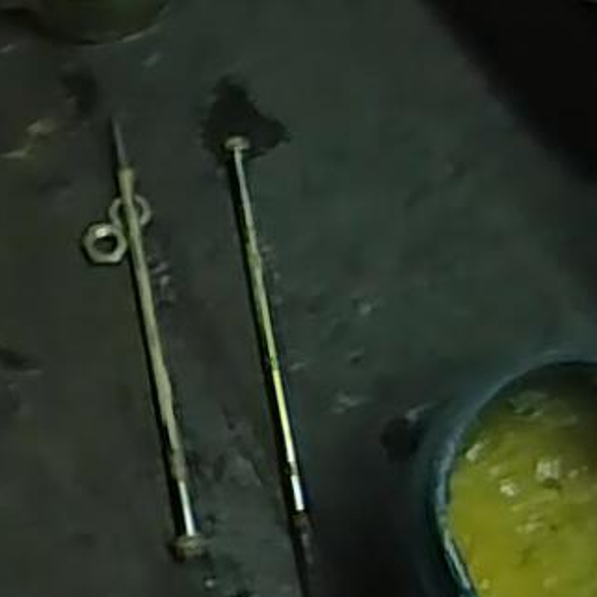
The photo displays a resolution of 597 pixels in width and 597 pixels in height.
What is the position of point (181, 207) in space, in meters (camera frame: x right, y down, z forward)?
(-0.044, -0.034, 0.458)

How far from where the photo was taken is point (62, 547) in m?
0.41

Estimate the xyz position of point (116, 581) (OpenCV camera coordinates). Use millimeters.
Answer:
(-61, 93, 410)

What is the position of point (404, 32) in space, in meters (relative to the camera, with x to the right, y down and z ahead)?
(0.044, -0.109, 0.498)

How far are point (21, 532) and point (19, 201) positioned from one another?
0.12m

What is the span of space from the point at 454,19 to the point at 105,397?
8.33 inches

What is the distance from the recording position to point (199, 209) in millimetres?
458

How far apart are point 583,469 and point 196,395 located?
129 mm

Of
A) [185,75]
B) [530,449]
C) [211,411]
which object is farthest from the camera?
[185,75]

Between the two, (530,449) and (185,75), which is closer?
(530,449)

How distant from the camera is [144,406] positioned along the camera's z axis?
0.43 m

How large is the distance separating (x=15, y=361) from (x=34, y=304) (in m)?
0.02

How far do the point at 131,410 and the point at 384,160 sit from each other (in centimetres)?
13.6

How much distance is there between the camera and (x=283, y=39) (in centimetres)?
48.9

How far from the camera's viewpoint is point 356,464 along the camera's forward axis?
429 mm

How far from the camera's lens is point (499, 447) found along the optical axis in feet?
1.28

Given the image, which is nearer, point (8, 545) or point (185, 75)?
point (8, 545)

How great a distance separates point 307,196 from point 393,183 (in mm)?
33

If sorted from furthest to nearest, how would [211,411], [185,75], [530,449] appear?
[185,75] → [211,411] → [530,449]

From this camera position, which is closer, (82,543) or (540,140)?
(82,543)

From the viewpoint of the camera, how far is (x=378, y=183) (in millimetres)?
467

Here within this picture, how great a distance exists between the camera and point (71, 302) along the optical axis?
442 mm

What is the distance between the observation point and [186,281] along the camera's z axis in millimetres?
448
